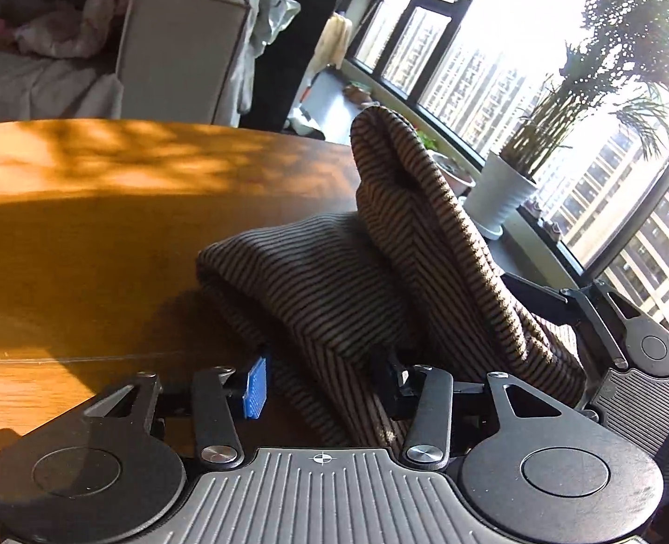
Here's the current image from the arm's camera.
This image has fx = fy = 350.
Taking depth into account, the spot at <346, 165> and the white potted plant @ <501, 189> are 1.49 meters apart.
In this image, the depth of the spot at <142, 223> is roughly 0.21 meters.
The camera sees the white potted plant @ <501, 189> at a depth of 1.60 meters.
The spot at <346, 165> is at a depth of 0.40 meters.
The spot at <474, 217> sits 1.78 meters from the camera.
